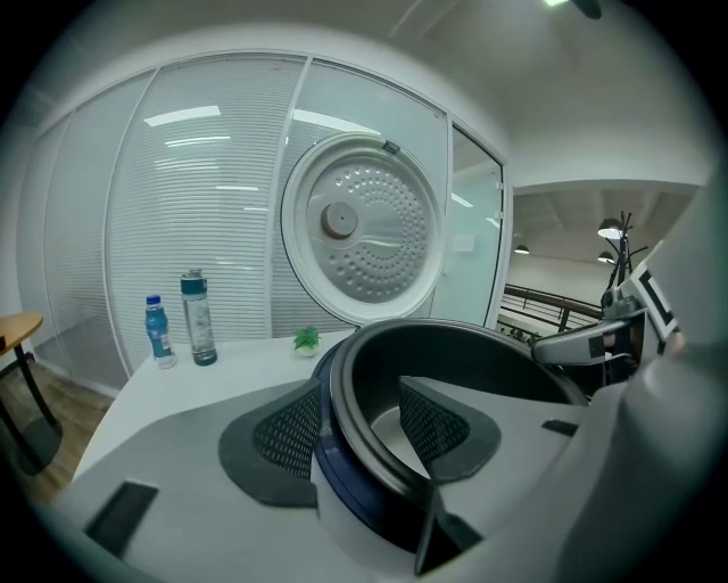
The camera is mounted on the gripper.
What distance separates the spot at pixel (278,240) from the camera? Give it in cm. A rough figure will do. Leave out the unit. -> 77
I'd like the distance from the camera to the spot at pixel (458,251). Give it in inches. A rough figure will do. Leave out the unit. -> 59
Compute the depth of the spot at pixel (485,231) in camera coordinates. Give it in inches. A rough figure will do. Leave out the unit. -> 57
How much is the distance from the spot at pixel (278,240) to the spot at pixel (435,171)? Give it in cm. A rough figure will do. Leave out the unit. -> 112
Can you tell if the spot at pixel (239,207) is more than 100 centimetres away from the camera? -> no
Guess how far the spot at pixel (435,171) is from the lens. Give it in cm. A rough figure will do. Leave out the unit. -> 100
